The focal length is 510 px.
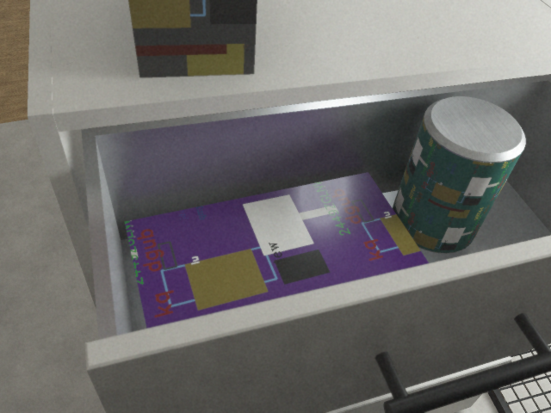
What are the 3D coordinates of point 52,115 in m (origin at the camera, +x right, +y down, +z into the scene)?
(-0.120, -0.049, 0.280)

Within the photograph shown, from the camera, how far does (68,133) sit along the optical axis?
33.3cm

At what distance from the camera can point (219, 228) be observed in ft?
1.238

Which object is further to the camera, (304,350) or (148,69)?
(148,69)

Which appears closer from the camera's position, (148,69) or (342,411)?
(148,69)

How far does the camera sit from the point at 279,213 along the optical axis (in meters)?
0.391

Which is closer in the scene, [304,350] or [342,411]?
[304,350]

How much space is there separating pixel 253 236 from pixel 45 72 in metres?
0.170

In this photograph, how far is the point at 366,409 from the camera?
0.509 meters

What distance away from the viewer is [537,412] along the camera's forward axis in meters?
0.636

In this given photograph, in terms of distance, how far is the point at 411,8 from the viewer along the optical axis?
40.1 cm

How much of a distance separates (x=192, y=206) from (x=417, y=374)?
0.206 m

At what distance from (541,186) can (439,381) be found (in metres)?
0.223

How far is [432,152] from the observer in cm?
35.8

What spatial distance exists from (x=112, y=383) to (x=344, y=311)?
10.3 centimetres

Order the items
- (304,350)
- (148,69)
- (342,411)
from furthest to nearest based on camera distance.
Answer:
(342,411), (148,69), (304,350)

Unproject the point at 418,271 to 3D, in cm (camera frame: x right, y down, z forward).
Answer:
(6.9, 3.1, 24.1)

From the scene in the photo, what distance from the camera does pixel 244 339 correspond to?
8.67 inches

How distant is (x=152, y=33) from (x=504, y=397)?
24.20 inches

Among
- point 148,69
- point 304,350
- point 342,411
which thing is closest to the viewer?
point 304,350

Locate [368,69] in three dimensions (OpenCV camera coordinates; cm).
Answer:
(6.2, -9.1, 33.4)

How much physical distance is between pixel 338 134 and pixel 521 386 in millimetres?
480

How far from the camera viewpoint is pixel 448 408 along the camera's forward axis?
606mm
